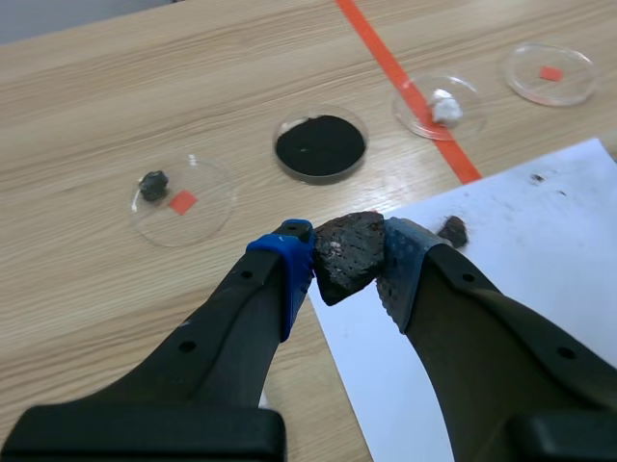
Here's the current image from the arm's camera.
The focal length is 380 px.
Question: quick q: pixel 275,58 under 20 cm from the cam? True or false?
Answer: False

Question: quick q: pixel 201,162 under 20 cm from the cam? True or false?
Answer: False

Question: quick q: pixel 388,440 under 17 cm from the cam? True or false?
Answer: False

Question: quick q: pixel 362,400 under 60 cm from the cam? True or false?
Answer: True

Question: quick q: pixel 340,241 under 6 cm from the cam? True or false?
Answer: False

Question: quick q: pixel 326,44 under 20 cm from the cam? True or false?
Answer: False

